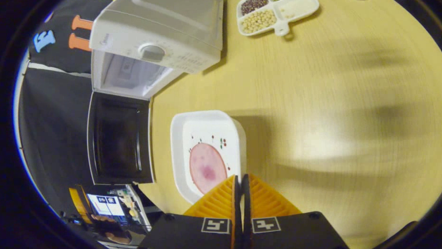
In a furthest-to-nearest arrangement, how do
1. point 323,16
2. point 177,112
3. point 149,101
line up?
point 149,101, point 177,112, point 323,16

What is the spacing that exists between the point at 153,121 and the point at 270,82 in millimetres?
452

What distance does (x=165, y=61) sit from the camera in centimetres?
23.2

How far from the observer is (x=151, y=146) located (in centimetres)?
52.4

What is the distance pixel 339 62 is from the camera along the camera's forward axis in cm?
11.9

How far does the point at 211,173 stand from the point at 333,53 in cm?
23.7

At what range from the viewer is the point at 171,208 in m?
0.423

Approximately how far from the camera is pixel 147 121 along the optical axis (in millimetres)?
529

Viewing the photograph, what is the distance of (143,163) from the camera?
507mm

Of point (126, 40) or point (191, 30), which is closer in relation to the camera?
point (126, 40)

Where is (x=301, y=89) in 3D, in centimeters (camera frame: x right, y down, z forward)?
(9.4, -4.5, 15.7)

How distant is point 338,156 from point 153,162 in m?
0.551

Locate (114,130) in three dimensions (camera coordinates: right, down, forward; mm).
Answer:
(-383, 32, 448)

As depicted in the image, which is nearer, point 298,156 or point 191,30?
point 298,156

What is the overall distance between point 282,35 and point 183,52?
149mm

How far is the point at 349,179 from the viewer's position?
0.109 metres

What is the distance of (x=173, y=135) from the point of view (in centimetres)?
26.1
